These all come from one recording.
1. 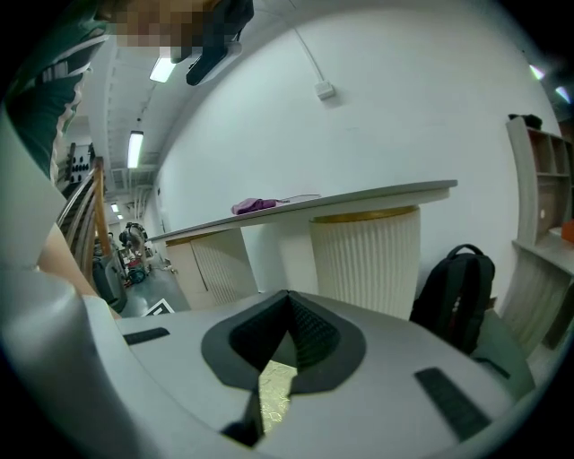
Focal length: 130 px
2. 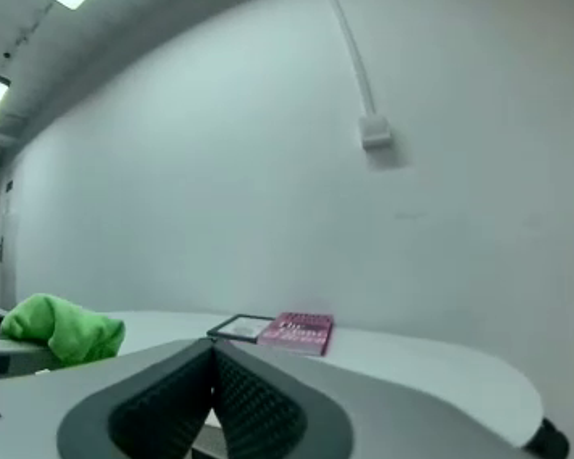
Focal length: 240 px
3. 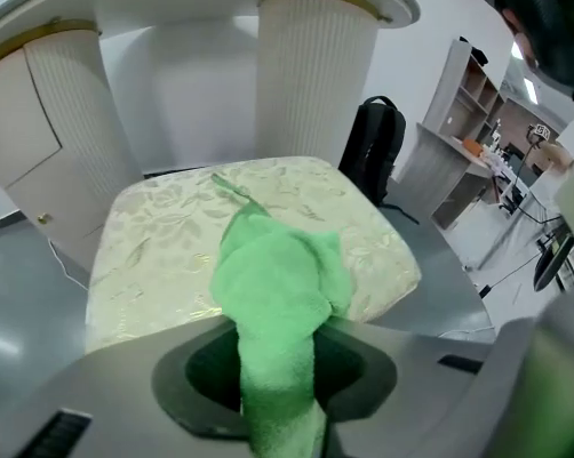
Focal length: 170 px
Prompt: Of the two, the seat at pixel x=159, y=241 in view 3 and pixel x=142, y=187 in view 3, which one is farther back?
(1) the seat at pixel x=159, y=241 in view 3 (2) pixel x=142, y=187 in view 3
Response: 2

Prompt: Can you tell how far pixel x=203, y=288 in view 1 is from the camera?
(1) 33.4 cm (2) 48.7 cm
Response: 2

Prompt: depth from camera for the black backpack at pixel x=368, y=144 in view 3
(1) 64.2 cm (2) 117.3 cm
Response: 1

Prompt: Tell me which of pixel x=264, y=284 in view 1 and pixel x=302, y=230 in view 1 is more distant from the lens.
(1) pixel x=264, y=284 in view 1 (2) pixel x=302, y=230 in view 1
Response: 1

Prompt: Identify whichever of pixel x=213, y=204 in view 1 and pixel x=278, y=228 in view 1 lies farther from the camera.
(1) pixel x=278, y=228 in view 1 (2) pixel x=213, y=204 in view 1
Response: 2

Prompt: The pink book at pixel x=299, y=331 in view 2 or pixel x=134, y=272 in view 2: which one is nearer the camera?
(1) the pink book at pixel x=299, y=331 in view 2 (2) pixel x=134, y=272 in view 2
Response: 1

